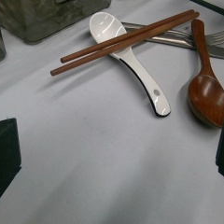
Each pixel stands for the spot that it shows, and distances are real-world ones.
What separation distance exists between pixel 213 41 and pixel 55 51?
19.8 centimetres

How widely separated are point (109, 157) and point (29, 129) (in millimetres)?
62

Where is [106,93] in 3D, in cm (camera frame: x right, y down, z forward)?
(-0.6, -1.6, 18.1)

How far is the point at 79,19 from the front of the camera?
0.247 meters

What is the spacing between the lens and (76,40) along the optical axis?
22.2 centimetres

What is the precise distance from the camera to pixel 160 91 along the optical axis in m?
0.178

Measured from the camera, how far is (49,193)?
0.396 ft

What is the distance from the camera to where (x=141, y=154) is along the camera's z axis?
15.0 cm

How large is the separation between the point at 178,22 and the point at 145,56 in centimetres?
8.5

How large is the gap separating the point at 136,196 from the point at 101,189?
0.91 inches

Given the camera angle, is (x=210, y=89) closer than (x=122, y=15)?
Yes

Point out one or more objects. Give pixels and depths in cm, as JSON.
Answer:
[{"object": "chopsticks", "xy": [125, 39], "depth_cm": 21.1}, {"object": "wooden spoon", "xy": [207, 93], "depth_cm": 18.2}, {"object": "white spoon", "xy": [130, 60], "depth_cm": 19.7}]

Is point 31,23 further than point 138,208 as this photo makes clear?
Yes

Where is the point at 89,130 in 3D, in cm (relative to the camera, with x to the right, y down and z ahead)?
(-1.8, 1.5, 15.4)

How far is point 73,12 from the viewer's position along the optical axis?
0.227 meters

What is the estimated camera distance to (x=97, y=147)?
146mm

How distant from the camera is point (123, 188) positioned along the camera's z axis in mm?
132

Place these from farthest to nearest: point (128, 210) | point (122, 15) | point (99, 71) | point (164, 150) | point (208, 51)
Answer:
point (122, 15)
point (208, 51)
point (99, 71)
point (164, 150)
point (128, 210)
